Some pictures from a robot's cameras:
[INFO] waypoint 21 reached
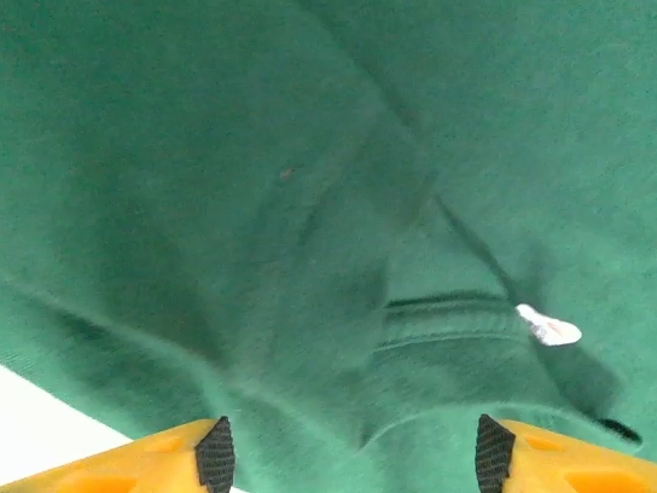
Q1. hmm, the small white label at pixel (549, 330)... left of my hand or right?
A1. right

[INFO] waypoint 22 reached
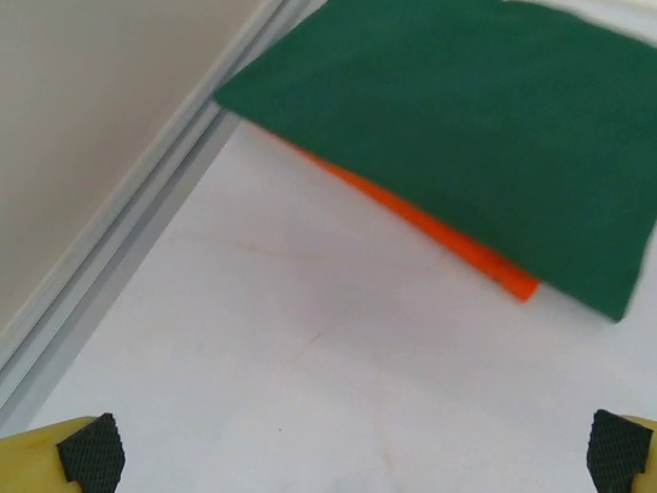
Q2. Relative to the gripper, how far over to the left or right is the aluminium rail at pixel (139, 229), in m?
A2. left 0.143

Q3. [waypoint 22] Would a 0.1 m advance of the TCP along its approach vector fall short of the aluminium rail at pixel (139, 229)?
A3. yep

